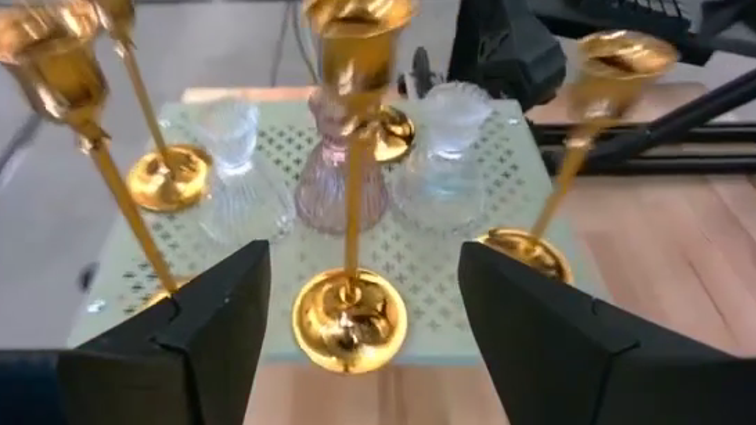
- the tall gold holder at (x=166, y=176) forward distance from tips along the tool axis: 21.8 centimeters
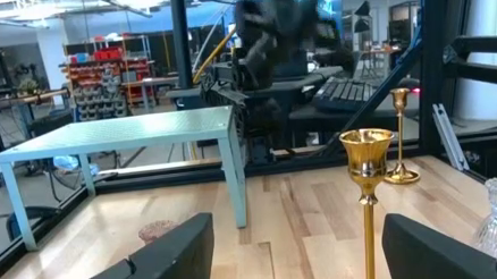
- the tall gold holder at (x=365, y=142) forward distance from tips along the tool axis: 10.4 centimeters
